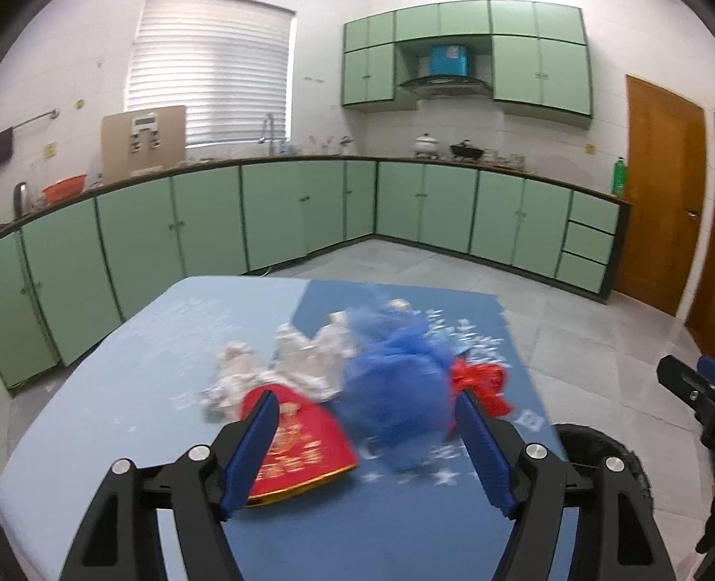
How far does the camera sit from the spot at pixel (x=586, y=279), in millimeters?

It's roughly 1621 millimeters from the lens.

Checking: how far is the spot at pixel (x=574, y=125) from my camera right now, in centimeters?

It's 161.0 centimeters away.

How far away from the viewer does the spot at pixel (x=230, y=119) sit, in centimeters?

The spot at pixel (x=230, y=119) sits about 179.1 centimeters away.

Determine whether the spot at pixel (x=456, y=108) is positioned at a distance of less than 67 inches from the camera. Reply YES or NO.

NO

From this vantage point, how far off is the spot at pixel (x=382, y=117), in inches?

It's roughly 108.4 inches from the lens.

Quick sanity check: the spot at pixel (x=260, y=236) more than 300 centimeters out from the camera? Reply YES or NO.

NO

